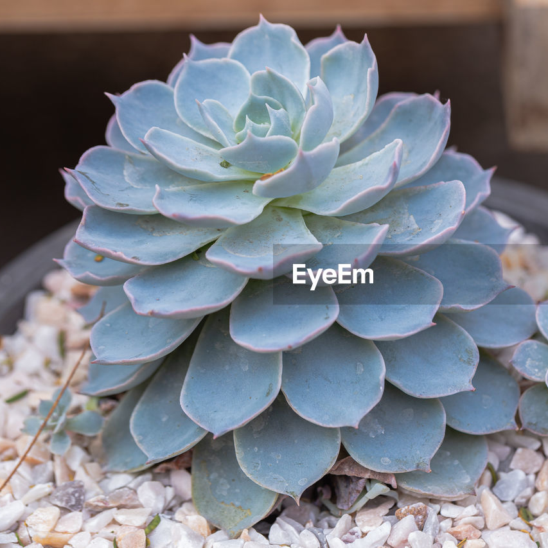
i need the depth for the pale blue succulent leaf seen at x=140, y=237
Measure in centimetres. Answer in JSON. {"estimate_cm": 38.9}
